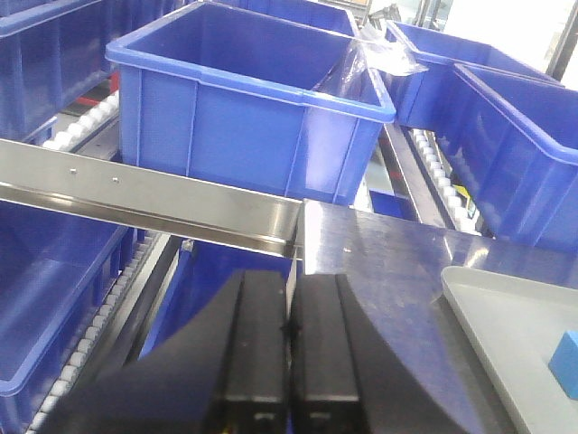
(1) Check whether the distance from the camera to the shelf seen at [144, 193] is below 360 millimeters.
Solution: No.
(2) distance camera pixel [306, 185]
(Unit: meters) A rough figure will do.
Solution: Roughly 0.60 meters.
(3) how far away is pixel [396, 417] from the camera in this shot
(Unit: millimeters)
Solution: Roughly 64 millimeters.
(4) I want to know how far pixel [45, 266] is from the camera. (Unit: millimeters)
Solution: Roughly 1213 millimeters.
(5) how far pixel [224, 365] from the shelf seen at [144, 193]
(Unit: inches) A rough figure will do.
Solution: Roughly 22 inches.
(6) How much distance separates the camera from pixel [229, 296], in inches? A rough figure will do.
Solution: Roughly 4 inches.
